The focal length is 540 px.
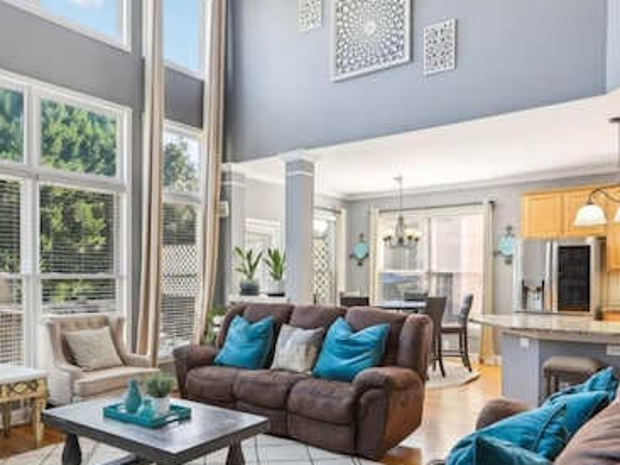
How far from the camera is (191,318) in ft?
20.6

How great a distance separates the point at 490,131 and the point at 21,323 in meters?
4.66

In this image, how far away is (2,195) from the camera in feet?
14.9

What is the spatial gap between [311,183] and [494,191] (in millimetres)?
3046

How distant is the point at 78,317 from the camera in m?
4.63

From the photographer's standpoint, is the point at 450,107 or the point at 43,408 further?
the point at 450,107

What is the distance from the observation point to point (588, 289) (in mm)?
6464

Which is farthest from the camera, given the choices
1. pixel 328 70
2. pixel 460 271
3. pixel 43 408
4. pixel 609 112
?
pixel 460 271

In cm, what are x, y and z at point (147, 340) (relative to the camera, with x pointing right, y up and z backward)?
(-168, -112, -543)

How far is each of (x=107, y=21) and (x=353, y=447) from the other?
4747 mm

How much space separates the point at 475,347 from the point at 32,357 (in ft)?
19.6

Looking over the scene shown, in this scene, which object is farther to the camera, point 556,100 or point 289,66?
point 289,66

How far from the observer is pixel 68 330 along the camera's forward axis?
4495 mm

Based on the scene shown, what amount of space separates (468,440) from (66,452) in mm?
2542

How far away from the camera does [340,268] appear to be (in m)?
9.05

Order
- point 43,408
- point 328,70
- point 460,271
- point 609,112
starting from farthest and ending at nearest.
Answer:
point 460,271, point 328,70, point 609,112, point 43,408

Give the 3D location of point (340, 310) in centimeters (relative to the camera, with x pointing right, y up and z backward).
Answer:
(25, -65, -443)

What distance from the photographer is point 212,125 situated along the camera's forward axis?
638cm

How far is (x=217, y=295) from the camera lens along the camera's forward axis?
657 centimetres

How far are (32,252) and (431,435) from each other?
3.75 m

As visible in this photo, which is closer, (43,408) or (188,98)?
(43,408)

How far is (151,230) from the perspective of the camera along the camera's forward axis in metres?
5.52

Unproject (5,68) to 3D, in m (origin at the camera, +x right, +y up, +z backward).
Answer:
(-2.58, 1.38, -4.57)
